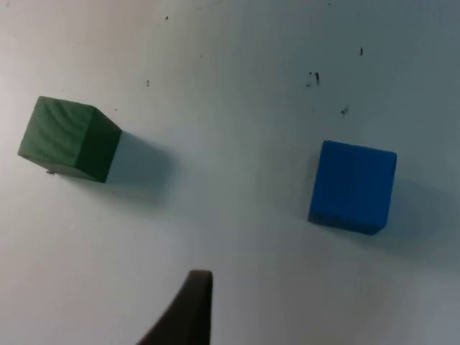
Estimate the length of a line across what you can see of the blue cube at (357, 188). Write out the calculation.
Actual span ≈ 4.8 cm
Edge pixels: (315, 181), (390, 195)
Span in pixels = √((390 - 315)² + (195 - 181)²) = 76 px
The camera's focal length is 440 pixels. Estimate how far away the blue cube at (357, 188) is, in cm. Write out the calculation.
Depth = focal length · actual span / span in pixels = 440 · 4.8 / 76 = 27.8 cm
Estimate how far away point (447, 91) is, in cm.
34.5
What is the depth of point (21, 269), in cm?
36.3
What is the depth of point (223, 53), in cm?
38.5
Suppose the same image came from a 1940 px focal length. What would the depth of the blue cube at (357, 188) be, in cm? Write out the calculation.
Depth = focal length · actual span / span in pixels = 1940 · 4.8 / 76 = 122.5 cm
